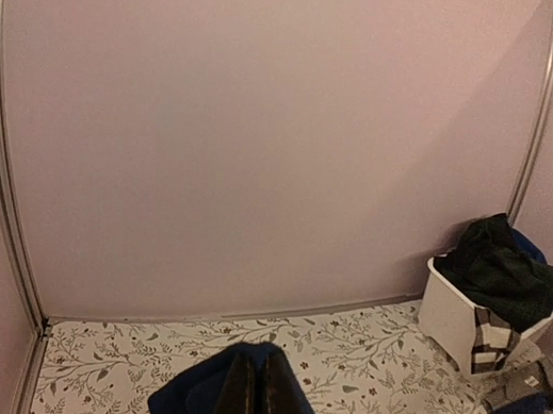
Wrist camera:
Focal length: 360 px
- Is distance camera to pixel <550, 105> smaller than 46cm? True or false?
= False.
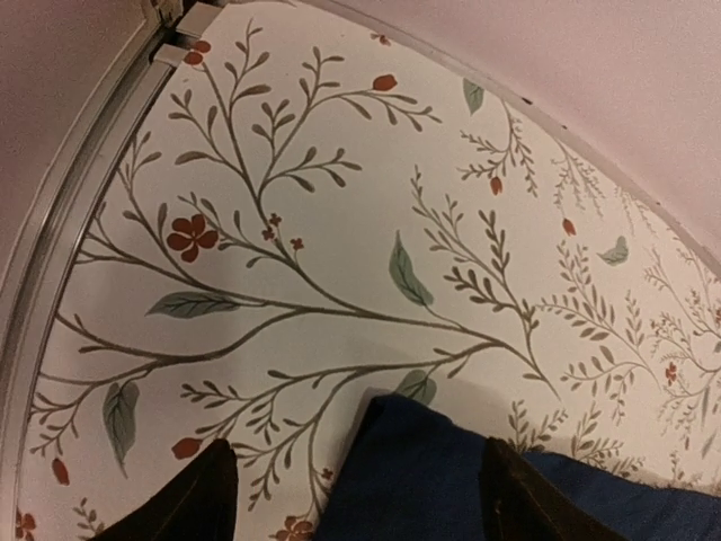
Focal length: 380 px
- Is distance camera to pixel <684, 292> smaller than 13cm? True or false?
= False.
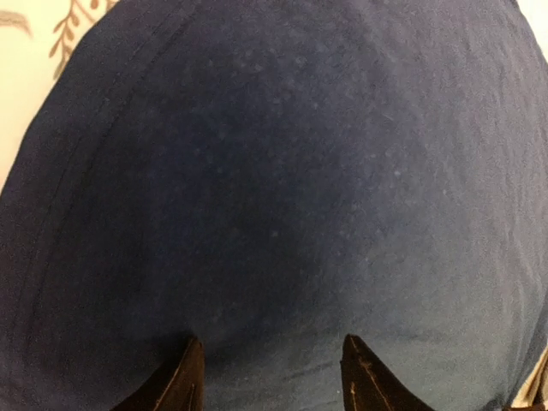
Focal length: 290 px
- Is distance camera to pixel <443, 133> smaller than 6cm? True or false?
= False.
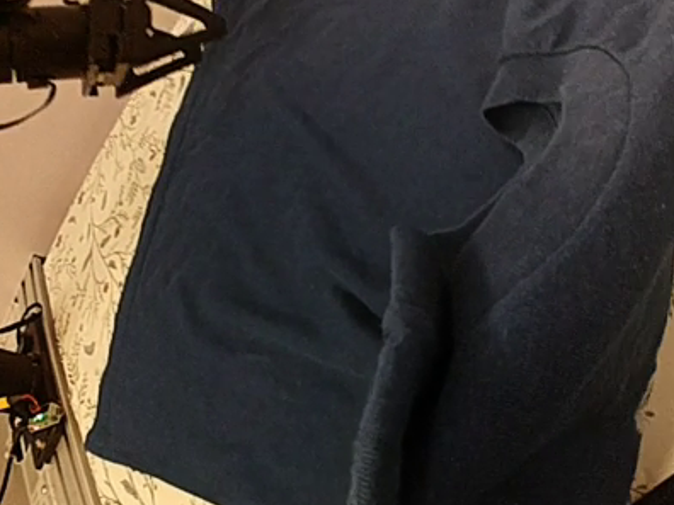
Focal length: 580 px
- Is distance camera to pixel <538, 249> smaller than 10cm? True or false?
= False.
